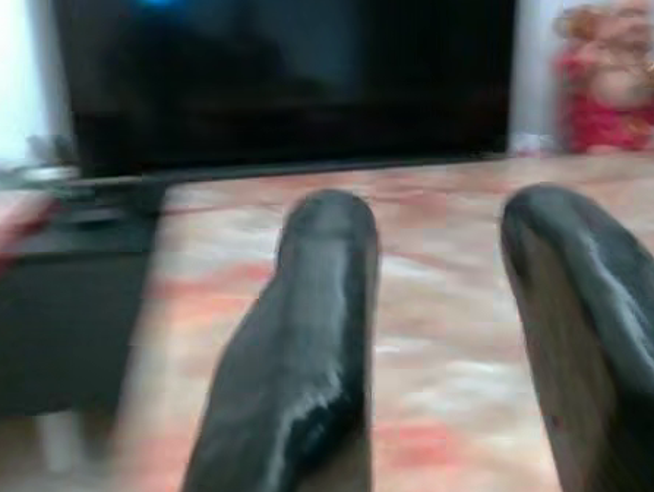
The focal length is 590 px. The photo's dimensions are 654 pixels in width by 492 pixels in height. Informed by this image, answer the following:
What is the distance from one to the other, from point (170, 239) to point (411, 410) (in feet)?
1.30

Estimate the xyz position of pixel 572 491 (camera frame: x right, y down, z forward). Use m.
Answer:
(0.034, 0.034, 0.081)

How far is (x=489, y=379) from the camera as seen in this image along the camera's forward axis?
377 mm

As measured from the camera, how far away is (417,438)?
328 mm

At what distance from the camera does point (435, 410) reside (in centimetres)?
34.9

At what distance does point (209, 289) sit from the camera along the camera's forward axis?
521 millimetres

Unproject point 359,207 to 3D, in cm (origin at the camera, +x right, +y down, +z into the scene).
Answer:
(0.5, -0.6, 9.7)

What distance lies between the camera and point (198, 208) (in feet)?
2.58

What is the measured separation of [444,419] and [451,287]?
0.18 m

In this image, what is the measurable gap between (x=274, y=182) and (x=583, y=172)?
1.575 ft

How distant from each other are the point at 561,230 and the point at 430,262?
487mm

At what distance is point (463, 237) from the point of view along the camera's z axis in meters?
0.63

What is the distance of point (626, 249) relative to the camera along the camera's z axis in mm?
74

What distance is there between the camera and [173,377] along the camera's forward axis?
1.301 ft

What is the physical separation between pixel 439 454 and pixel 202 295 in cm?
26.8

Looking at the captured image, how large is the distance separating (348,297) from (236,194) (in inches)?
30.72

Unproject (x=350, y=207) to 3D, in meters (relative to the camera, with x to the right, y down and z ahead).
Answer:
(0.004, -0.006, 0.094)

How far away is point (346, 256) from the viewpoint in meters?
0.08
